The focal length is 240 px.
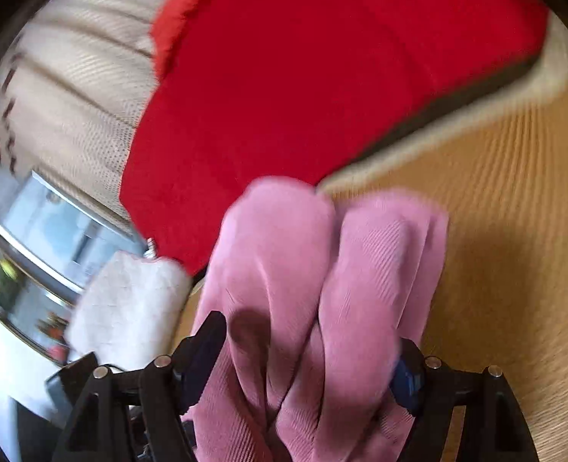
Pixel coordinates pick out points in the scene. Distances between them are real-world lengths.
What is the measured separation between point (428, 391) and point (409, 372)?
0.012m

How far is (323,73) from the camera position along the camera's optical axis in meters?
0.325

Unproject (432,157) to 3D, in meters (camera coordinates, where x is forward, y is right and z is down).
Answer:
(0.219, 0.168, -0.088)

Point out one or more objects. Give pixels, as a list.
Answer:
- pink garment (289,268)
- mat (510,211)

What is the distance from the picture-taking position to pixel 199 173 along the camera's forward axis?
578mm

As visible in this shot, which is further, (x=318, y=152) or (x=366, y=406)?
(x=318, y=152)

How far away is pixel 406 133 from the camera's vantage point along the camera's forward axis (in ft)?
0.929

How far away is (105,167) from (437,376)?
152.7 cm

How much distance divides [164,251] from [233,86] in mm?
693

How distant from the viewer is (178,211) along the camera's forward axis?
0.695 meters

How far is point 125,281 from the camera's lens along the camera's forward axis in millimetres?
873

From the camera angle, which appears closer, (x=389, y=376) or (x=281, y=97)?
(x=389, y=376)

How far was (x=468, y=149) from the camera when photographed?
18.0 cm

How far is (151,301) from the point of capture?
63.9 centimetres

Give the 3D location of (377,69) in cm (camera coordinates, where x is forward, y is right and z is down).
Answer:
(27.7, 13.9, -25.3)

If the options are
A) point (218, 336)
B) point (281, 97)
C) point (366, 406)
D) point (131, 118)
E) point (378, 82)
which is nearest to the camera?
point (366, 406)

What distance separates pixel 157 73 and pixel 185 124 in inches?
9.88

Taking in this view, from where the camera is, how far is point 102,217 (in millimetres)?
1271
